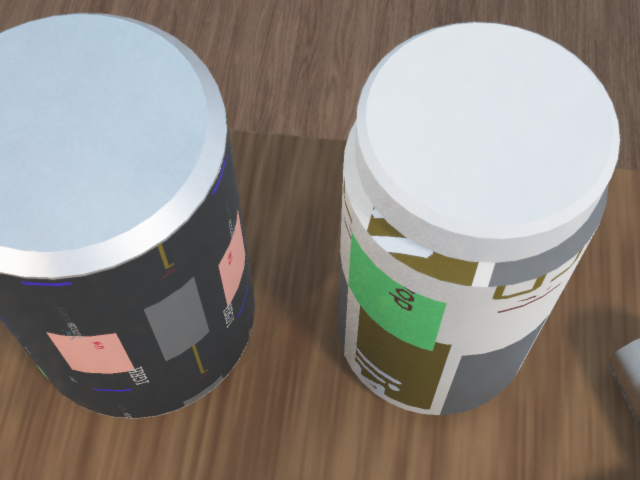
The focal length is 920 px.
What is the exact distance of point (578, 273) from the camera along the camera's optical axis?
31.5 centimetres

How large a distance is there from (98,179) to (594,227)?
0.112 metres

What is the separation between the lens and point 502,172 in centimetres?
19.3

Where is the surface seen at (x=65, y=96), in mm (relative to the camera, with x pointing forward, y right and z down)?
(215, -59, -34)

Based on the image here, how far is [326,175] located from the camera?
334 mm

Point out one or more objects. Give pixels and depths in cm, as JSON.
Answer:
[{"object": "can", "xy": [119, 215], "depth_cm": 20.0}]

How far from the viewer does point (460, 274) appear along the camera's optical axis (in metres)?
0.202

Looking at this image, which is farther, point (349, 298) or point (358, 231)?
point (349, 298)

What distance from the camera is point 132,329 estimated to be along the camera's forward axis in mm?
228

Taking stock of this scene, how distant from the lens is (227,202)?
226 mm

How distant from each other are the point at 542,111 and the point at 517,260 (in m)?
0.033

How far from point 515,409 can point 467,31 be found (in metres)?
0.134

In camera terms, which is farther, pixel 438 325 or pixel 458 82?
pixel 438 325

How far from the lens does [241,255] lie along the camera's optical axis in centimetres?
25.8

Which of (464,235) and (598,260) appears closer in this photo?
(464,235)

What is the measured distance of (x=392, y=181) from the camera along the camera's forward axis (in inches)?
7.57

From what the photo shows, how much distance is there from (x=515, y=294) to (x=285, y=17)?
1.068 m

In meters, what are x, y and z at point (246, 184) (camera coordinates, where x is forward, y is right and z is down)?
(0.332, -0.027, -0.020)
